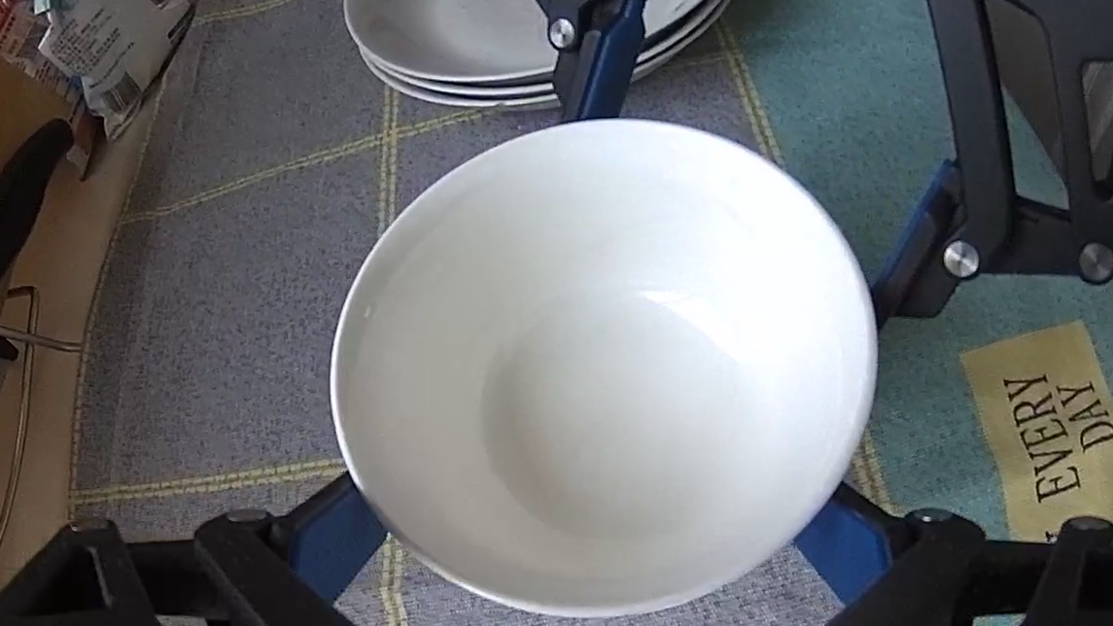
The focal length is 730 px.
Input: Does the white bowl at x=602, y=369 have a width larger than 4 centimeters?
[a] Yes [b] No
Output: a
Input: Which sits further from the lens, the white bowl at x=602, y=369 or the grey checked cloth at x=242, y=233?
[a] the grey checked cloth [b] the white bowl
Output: a
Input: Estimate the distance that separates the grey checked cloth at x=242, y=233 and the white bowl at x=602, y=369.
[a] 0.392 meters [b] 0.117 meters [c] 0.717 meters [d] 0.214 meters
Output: d
